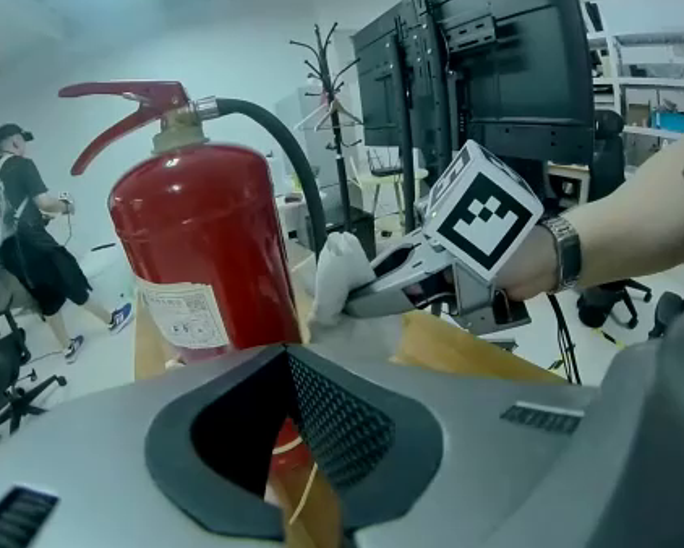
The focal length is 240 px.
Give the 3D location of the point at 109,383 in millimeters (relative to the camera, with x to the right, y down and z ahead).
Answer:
(-1378, 800, 1102)

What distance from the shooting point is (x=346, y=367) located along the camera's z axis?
9.7 cm

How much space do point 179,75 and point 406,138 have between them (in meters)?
2.168

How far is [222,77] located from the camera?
1.600m

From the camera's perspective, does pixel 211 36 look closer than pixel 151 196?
No

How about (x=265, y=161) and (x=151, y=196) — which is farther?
(x=265, y=161)

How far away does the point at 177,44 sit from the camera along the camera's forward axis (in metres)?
1.253

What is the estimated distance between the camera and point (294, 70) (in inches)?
72.99

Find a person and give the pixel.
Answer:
(29, 235)

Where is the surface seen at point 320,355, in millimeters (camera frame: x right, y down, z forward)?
(-8, 35, 106)

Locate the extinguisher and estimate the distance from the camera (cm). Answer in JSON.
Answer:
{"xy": [198, 245], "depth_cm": 12.6}

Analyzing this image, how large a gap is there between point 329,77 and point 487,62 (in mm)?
836

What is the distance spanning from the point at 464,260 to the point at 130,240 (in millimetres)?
233

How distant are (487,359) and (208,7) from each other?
10.112 ft

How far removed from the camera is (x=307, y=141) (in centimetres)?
168.8

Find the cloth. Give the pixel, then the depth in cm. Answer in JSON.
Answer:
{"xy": [341, 274], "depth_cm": 23.1}

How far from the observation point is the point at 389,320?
0.274 metres

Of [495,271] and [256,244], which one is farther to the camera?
[495,271]

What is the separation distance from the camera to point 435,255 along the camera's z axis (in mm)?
209

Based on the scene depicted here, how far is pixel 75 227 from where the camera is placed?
5.066 ft
